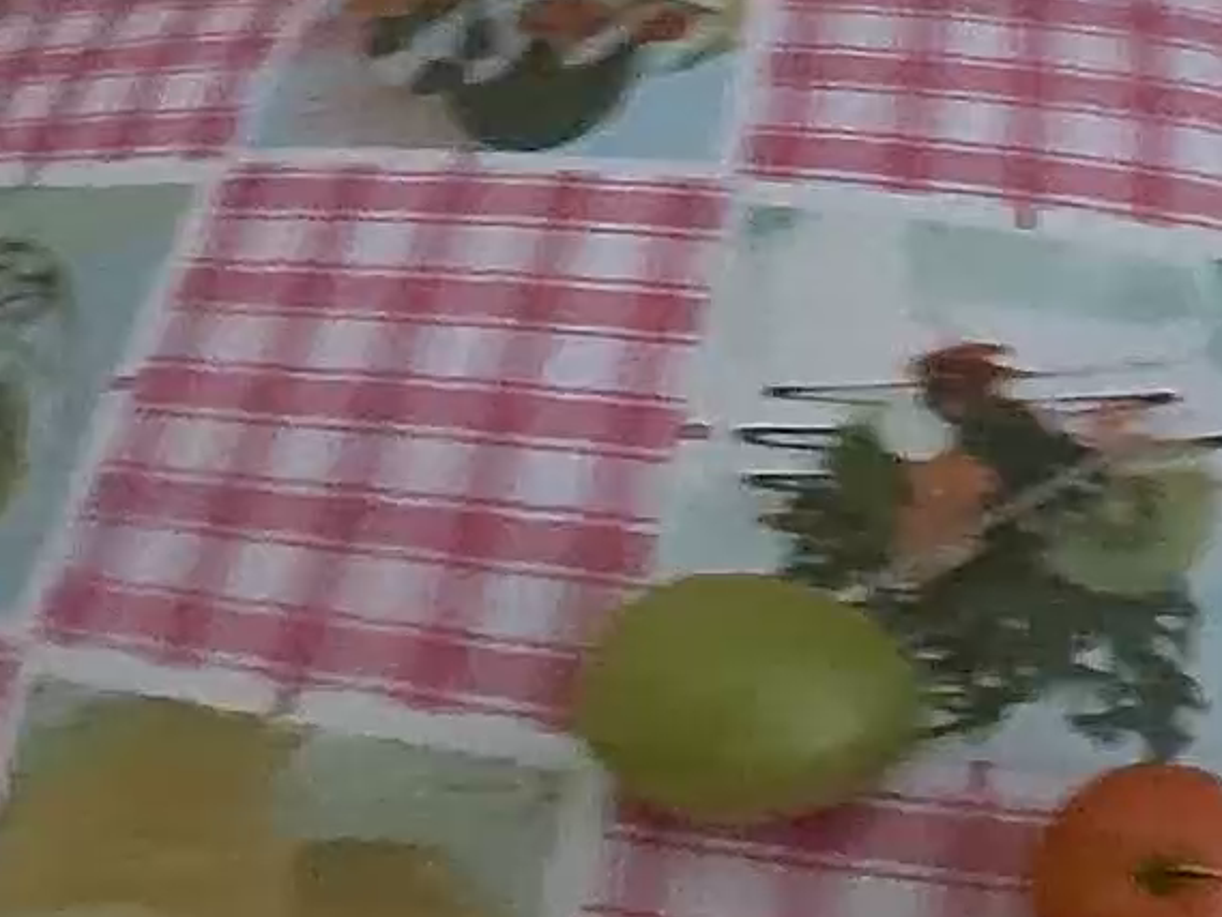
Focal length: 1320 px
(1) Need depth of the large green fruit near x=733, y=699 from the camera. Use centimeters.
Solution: roughly 19.6 cm
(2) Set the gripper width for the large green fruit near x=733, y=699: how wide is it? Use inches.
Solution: roughly 1.5 in
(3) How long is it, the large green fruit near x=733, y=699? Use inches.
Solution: roughly 2.1 in
